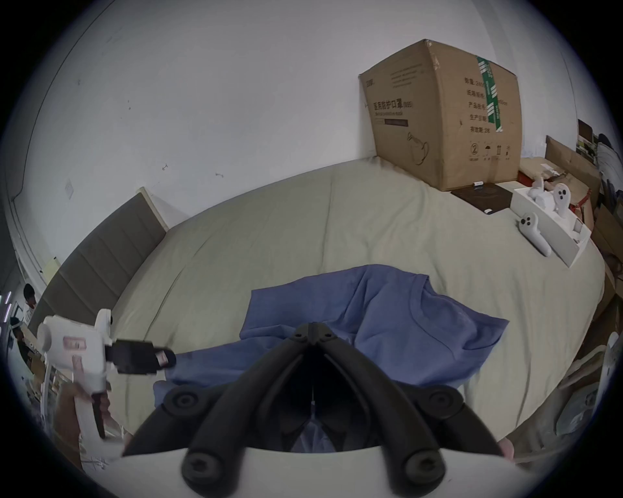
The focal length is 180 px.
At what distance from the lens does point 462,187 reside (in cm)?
46.5

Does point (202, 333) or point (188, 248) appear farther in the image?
point (188, 248)

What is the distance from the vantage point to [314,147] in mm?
917

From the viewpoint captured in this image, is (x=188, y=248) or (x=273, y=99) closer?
(x=188, y=248)

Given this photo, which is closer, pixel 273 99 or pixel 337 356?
pixel 337 356

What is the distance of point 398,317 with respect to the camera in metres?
0.228

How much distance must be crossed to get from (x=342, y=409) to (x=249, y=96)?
3.718 ft

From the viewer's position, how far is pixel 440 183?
483 mm

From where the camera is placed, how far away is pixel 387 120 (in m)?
0.663

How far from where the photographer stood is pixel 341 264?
1.188 feet

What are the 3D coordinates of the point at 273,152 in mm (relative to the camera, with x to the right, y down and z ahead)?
(-211, -535, 911)

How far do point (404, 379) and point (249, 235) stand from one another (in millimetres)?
543

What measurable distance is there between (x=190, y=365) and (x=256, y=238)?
1.272ft

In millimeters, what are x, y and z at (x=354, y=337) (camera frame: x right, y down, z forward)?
(60, 121, 231)

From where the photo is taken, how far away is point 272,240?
0.507m

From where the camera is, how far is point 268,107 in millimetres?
761

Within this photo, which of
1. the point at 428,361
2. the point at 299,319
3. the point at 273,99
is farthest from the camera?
the point at 273,99

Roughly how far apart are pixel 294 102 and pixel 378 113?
1.416 ft

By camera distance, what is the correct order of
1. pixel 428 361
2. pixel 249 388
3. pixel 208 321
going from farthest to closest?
1. pixel 208 321
2. pixel 428 361
3. pixel 249 388

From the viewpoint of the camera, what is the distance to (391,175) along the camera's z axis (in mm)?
652

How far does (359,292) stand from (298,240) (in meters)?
0.231

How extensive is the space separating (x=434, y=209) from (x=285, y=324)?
1.496 ft

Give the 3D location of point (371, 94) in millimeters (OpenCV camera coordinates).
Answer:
(300, -776, 674)
